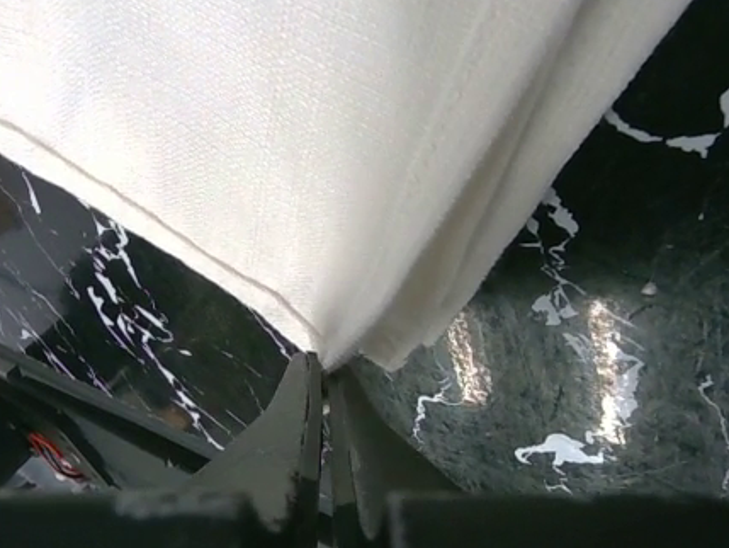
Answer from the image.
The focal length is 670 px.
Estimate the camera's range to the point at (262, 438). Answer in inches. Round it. ~4 in
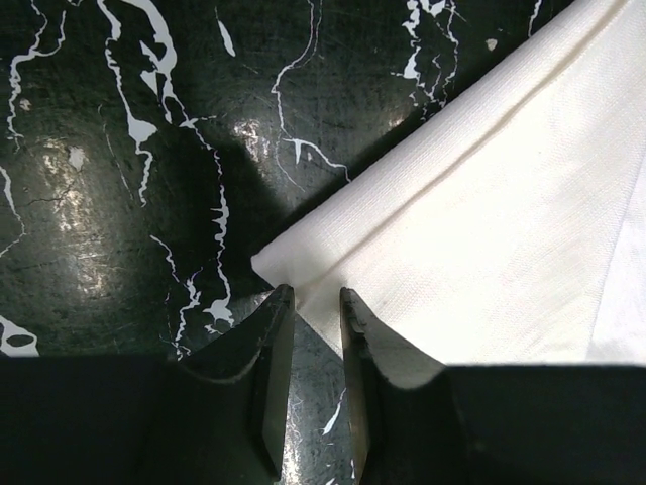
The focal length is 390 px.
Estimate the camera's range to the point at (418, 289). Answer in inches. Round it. ~7 in
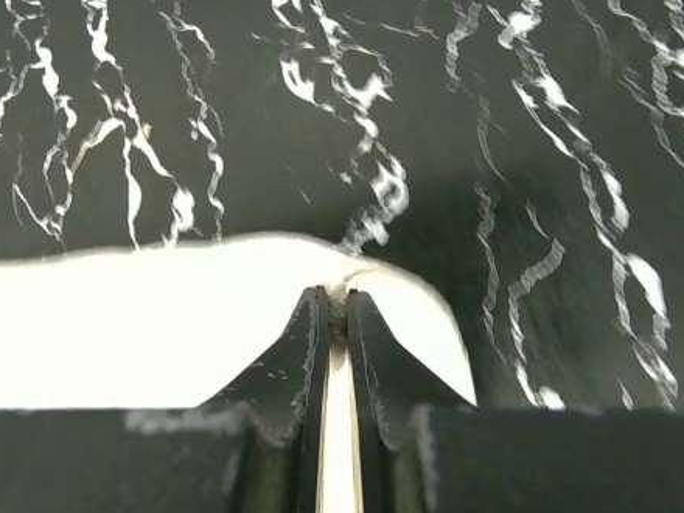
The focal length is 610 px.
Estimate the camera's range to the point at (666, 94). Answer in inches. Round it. ~11 in
